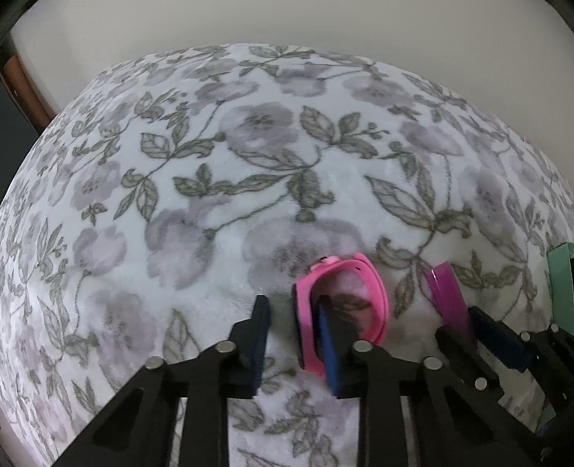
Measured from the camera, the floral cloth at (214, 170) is 16.2 centimetres away.
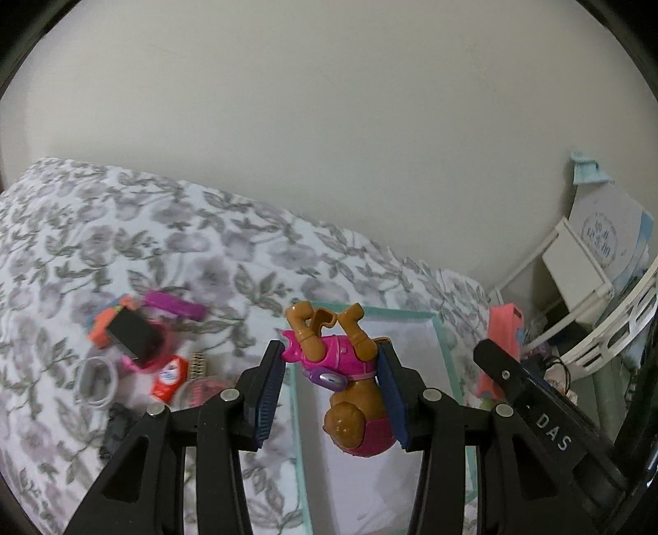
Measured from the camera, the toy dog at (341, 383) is 10.1 centimetres away.
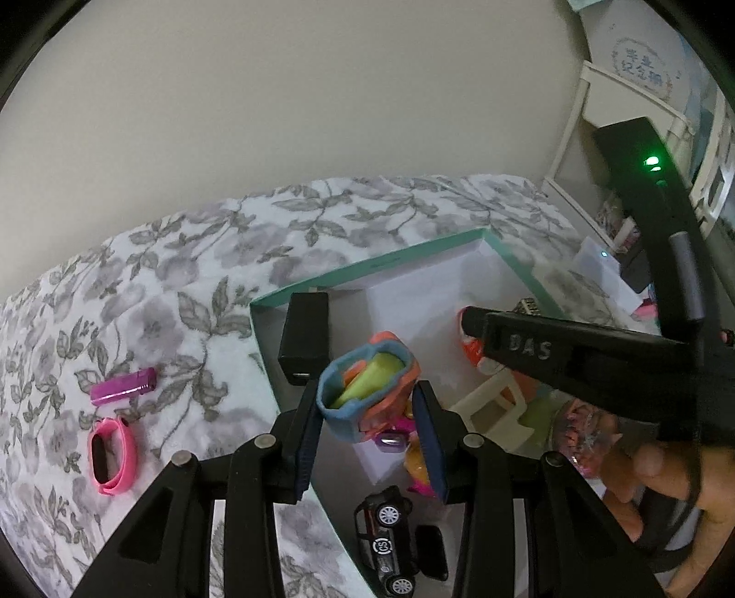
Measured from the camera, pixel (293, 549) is 12.4 centimetres away.
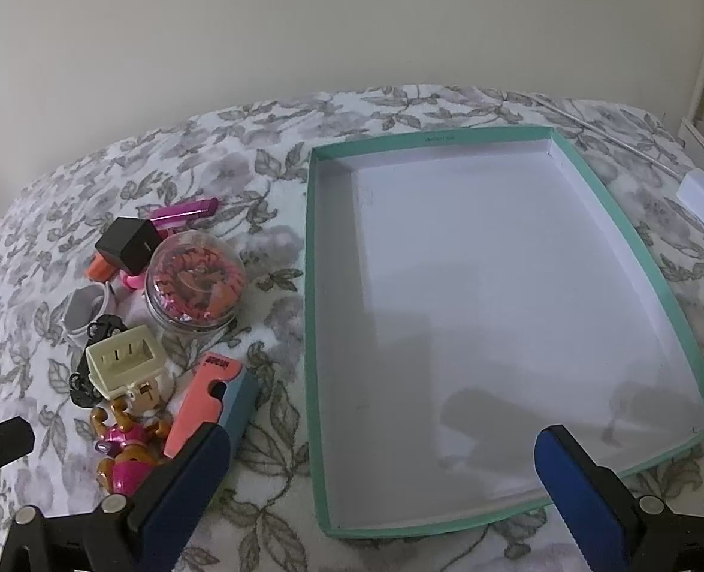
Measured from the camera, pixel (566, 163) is 28.1 centimetres away.
